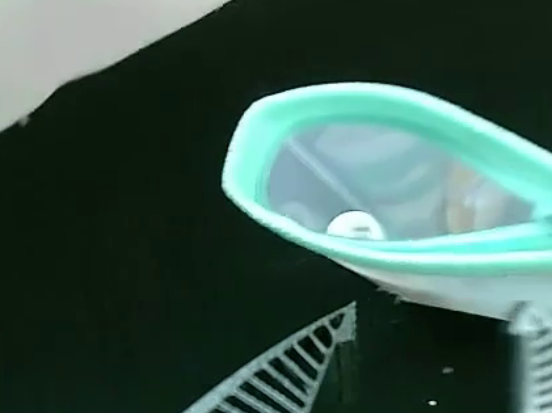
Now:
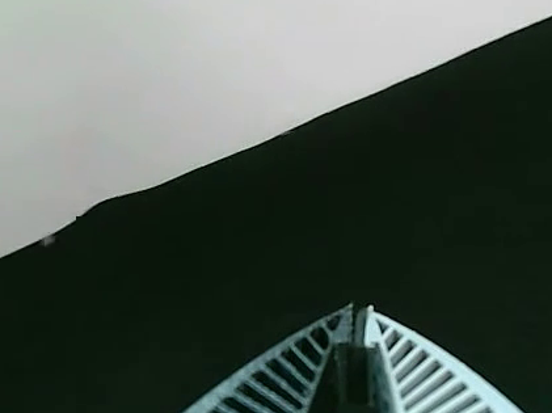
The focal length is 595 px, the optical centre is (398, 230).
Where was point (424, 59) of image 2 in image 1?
out of view
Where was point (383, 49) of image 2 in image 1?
out of view
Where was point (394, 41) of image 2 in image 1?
out of view
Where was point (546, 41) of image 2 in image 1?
out of view
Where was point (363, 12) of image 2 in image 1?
out of view
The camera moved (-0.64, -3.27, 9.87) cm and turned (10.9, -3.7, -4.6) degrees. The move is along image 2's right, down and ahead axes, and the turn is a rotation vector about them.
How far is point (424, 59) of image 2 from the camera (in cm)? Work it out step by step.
In image 1: out of view, so can't triangulate
Estimated depth ~ 38.7 cm
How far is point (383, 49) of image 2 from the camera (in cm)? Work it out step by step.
In image 1: out of view, so can't triangulate
Estimated depth ~ 39.7 cm
